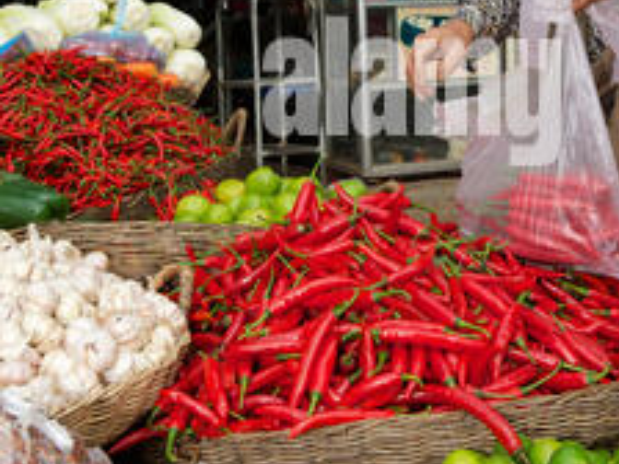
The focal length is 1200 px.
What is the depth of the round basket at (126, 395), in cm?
185.1
